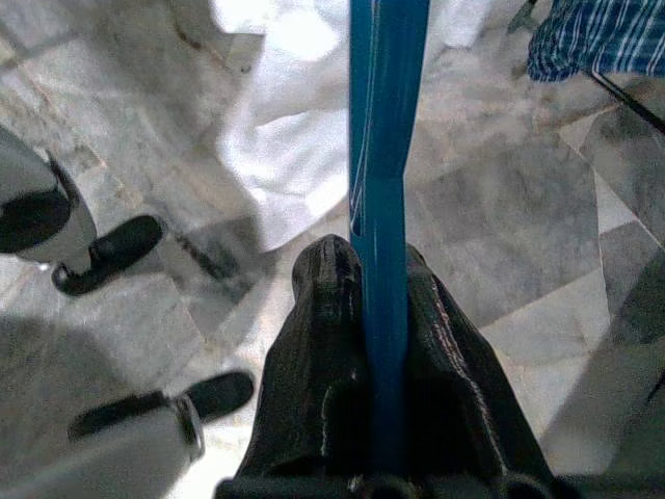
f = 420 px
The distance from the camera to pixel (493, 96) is 89.4 centimetres.
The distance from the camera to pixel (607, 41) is 33.6 centimetres.
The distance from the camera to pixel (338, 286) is 7.1 centimetres.
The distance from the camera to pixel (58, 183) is 40.0 centimetres.
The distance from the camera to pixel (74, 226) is 43.6 centimetres.
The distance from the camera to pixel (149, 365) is 67.4 centimetres.
